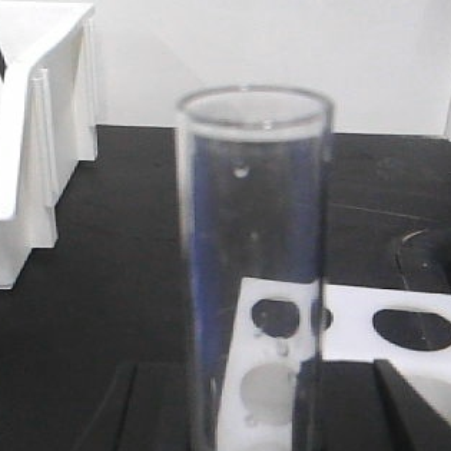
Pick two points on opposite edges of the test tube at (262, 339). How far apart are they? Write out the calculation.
Actual span ≈ 1.8 cm
Opposite edges: (191, 339), (319, 339)
Span in pixels = 319 - 191 = 128 px
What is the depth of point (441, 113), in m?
0.617
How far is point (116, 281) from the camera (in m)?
0.395
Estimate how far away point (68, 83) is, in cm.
46.5
